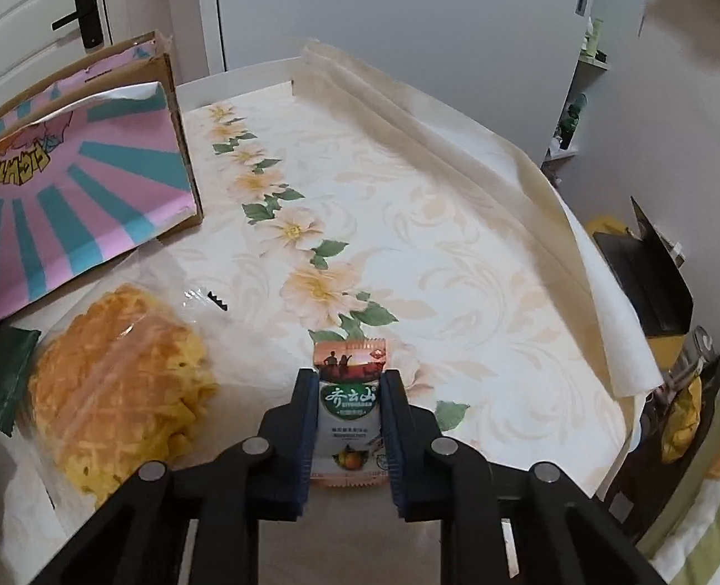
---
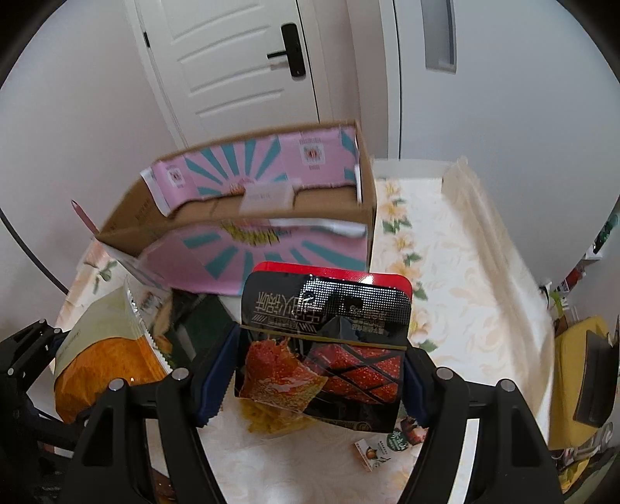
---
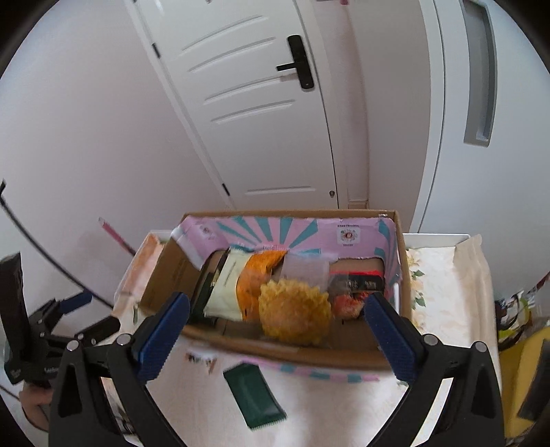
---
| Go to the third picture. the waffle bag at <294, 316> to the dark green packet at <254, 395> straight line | 12.2 cm |
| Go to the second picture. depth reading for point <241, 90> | 85.4 cm |
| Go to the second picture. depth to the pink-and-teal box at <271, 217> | 15.4 cm |
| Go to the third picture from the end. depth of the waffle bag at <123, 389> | 9.1 cm |
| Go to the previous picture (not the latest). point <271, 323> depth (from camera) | 9.4 cm |
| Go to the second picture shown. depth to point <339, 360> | 8.2 cm |
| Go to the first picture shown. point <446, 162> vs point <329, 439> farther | point <446, 162> |
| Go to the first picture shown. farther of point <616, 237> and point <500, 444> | point <616, 237> |
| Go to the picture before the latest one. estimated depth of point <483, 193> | 20.9 cm |
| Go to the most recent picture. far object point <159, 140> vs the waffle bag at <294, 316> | point <159, 140> |
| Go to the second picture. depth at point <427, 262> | 22.8 cm |
